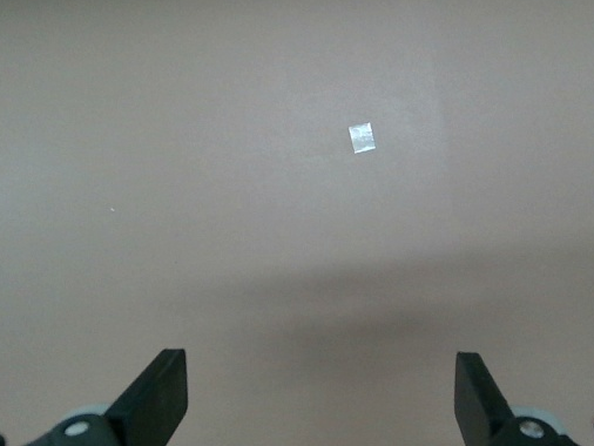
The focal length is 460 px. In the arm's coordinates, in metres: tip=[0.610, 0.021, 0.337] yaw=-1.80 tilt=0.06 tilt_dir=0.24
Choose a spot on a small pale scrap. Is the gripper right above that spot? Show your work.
Small pale scrap: pixel (362, 134)
Spot straight below the gripper: (351, 235)
Gap right in the picture ~ 0.013 m
Gap up in the picture ~ 0.113 m
Picture right, in the arm's axes = (cos(yaw), sin(yaw)) = (cos(-1.80), sin(-1.80)) = (-0.227, -0.974)
Picture up, in the arm's axes = (-sin(yaw), cos(yaw)) = (0.974, -0.227)
Move = gap right * picture right + gap up * picture up = 0.013 * (-0.227, -0.974) + 0.113 * (0.974, -0.227) = (0.107, -0.038) m
Goal = tip + move = (0.610, 0.021) + (0.107, -0.038) = (0.717, -0.017) m
Distance to move = sqrt(0.107**2 + (-0.038)**2) = 0.114 m
Lined up (within 0.02 m)? 0.114 >= 0.02, so no
